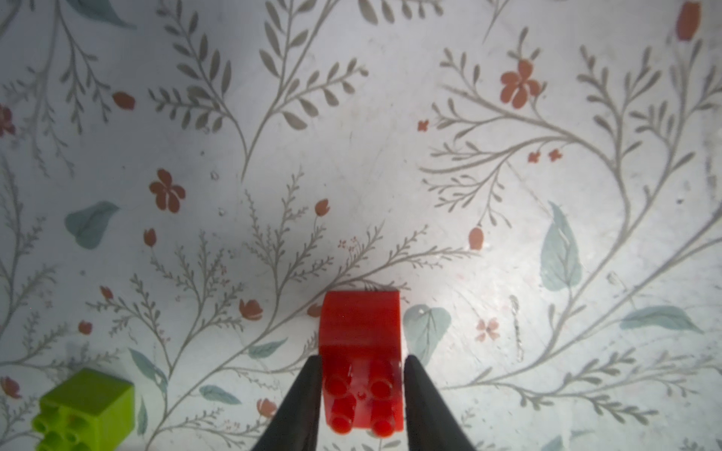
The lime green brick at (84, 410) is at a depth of 12.5 cm.
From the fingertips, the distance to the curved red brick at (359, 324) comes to 1.6 cm.
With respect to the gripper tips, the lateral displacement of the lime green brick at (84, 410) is 13.7 cm left.
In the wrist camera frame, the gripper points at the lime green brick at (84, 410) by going down.
